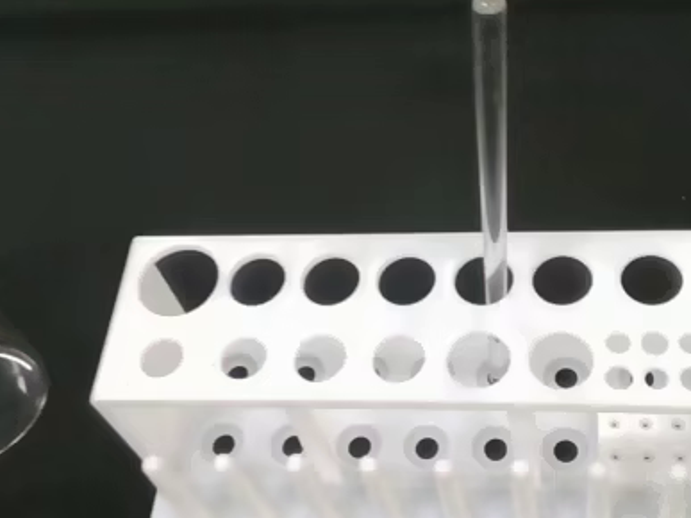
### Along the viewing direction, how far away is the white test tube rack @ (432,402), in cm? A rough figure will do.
About 37cm

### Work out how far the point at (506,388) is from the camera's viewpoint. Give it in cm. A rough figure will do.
About 37cm

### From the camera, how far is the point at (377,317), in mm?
About 393mm

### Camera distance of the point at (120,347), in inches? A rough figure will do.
About 16in

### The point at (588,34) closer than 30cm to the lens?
No

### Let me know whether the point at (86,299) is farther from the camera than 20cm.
Yes

